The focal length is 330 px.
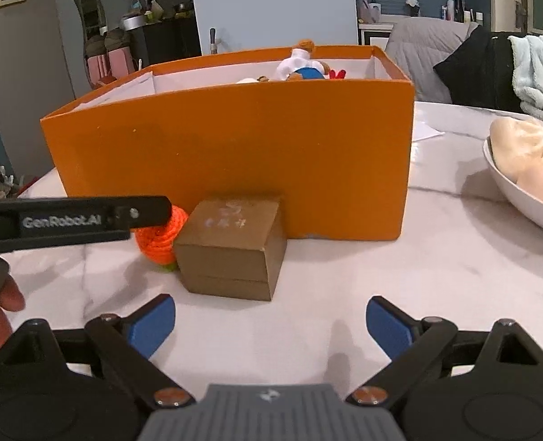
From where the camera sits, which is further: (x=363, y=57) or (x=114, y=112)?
(x=363, y=57)

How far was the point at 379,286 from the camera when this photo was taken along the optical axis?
0.204 m

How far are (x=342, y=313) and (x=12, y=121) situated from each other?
7.790ft

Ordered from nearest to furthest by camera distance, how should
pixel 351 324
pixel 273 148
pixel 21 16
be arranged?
pixel 351 324
pixel 273 148
pixel 21 16

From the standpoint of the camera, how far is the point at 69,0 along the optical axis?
6.093 ft

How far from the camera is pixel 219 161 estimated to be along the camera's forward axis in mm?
221

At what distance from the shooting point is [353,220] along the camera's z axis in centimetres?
23.1

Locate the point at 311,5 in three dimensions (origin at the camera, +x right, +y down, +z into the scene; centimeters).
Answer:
(21.0, -113.8, 151.2)

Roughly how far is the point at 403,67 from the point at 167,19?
2837 mm

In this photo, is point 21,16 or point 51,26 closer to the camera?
point 21,16

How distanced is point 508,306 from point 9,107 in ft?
8.136

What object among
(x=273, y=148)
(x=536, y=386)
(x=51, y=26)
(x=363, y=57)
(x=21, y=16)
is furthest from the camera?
(x=51, y=26)

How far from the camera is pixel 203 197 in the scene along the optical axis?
241mm

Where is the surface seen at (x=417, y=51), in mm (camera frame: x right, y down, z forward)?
(398, -461, 777)

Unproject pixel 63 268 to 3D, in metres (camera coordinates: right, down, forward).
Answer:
(-0.180, 0.041, 0.249)

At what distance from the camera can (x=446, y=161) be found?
331 millimetres

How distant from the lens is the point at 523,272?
0.189 metres

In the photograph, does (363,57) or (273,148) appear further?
(363,57)

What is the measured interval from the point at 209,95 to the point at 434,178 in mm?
231

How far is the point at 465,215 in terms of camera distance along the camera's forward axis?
0.828ft

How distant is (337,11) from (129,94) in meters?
1.581

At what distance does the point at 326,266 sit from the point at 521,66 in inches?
24.45

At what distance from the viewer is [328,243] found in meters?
0.245
